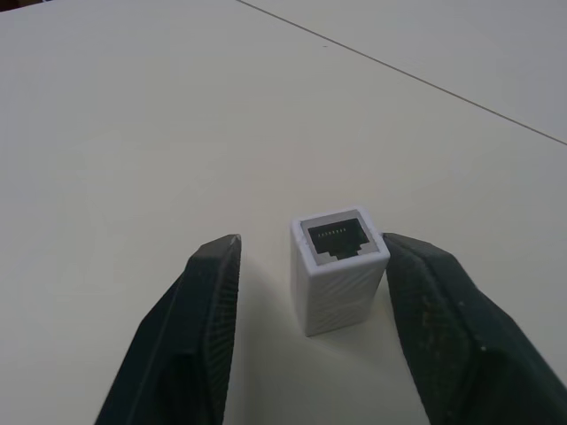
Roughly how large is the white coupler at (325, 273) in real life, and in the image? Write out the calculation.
Physical size ≈ 2.6 cm
Opposite edges: (292, 280), (388, 261)
Apparent size = √((388 - 292)² + (280 - 261)²) = 98 px
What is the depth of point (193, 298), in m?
0.066
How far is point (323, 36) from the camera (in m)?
0.227
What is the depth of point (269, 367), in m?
0.094
